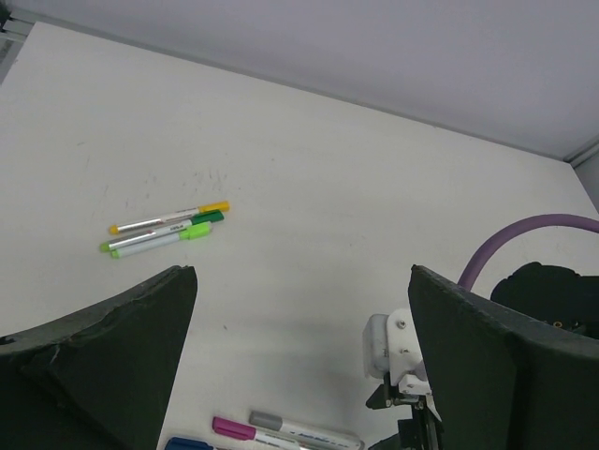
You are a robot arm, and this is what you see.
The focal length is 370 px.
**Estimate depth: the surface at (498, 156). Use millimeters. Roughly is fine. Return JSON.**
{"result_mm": 770}

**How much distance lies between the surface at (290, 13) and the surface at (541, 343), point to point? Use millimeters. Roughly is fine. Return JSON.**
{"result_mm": 605}

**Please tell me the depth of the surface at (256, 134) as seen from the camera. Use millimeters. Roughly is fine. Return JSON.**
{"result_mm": 557}

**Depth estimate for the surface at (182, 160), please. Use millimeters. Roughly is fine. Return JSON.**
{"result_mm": 486}

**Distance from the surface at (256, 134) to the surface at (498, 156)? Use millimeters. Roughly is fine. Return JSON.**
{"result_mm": 530}

